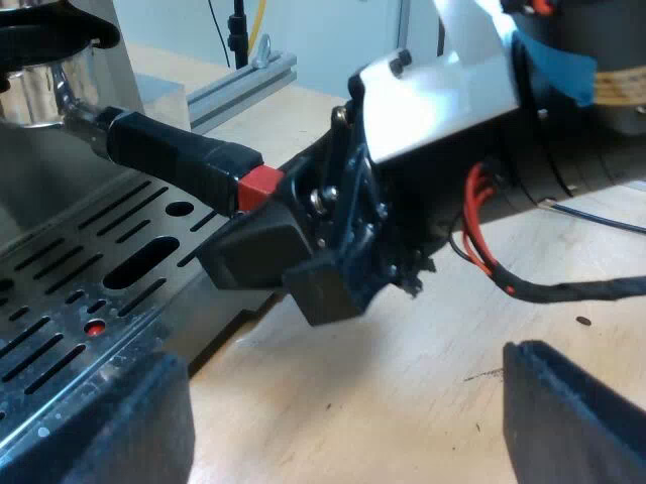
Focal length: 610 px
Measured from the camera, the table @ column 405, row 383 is 0.373 m away.
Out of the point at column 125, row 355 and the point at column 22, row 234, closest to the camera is the point at column 125, row 355.
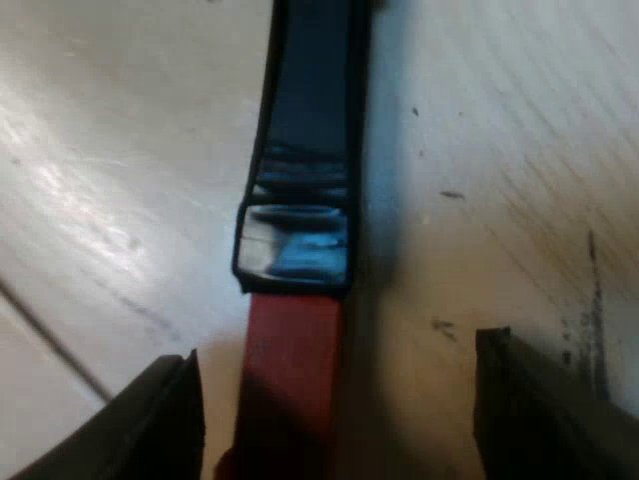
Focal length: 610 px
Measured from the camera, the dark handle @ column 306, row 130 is 0.119 m away.
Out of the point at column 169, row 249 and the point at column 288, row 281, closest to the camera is the point at column 288, row 281.
